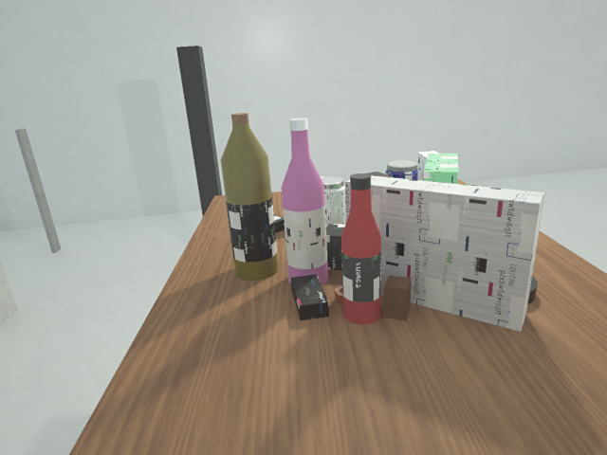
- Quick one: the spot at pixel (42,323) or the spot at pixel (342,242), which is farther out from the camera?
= spot at pixel (42,323)
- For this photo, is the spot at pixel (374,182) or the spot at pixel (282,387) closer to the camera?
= spot at pixel (282,387)
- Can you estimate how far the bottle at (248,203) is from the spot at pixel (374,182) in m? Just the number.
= 0.228
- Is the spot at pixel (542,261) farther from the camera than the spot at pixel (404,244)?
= yes
